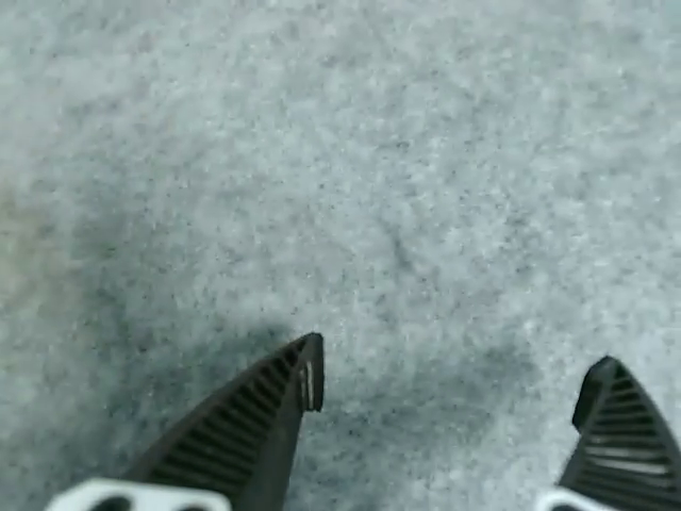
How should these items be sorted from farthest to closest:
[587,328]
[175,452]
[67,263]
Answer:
1. [67,263]
2. [587,328]
3. [175,452]

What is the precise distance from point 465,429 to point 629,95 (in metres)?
0.112

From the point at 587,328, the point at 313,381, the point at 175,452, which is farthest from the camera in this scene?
the point at 587,328

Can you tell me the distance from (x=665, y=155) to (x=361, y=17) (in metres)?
0.107

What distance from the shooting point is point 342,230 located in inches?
5.94

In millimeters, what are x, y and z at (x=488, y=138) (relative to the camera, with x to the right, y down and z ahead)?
(43, -37, 151)

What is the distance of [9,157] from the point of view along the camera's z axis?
175 millimetres

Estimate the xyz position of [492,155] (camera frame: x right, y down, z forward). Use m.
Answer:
(0.043, -0.031, 0.149)

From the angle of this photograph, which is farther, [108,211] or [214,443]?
[108,211]

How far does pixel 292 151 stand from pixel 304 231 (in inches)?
1.11

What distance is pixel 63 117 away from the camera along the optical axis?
0.175m

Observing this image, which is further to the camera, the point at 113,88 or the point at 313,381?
the point at 113,88

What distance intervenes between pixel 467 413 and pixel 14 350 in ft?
0.476

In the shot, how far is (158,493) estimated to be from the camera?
0.070 meters

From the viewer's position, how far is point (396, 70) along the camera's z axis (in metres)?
0.161

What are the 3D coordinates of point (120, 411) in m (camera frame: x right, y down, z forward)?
(-0.071, 0.048, 0.148)

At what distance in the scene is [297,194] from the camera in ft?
0.511

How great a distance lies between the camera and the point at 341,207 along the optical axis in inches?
6.01

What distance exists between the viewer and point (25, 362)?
156 mm

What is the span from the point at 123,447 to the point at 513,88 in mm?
164

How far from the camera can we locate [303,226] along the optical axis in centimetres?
15.3
